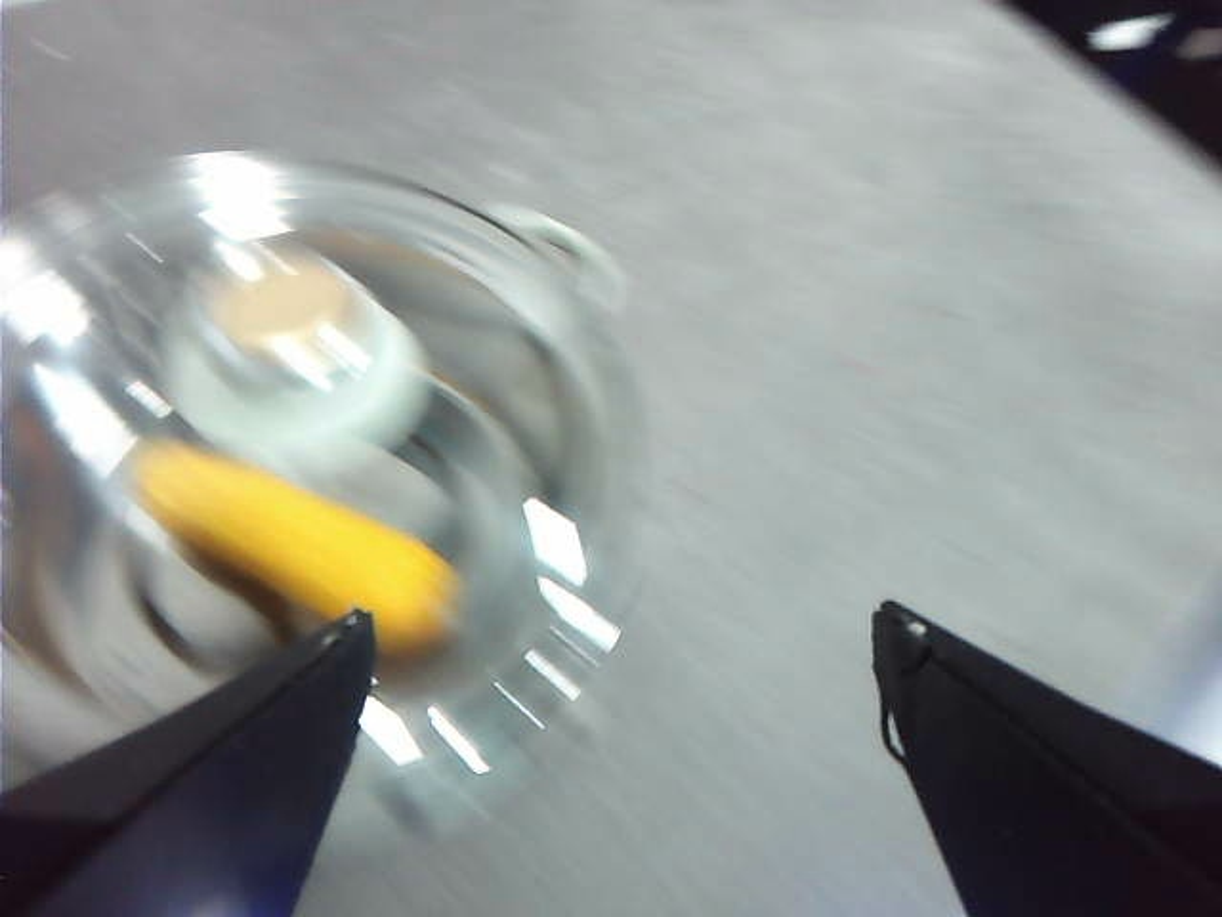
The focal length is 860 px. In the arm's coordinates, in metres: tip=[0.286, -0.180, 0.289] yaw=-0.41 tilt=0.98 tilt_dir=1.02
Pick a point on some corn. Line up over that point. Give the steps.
Corn: pixel (296, 547)
Spot straight below the gripper: (491, 905)
Error right in the picture ≈ -0.088 m
Error up in the picture ≈ 0.104 m
Picture right, in the arm's axes = (cos(yaw), sin(yaw)) = (cos(-0.41), sin(-0.41)) = (0.917, -0.399)
Picture up, in the arm's axes = (-sin(yaw), cos(yaw)) = (0.399, 0.917)
Move = error right · picture right + error up · picture up = -0.088 · (0.917, -0.399) + 0.104 · (0.399, 0.917) = (-0.039, 0.130) m
Target = tip + move = (0.286, -0.180) + (-0.039, 0.130) = (0.247, -0.050) m
Distance to move = √((-0.039)² + 0.130²) = 0.136 m
Lined up to begin with (within 0.02 m)? 0.136 ≥ 0.02, so no
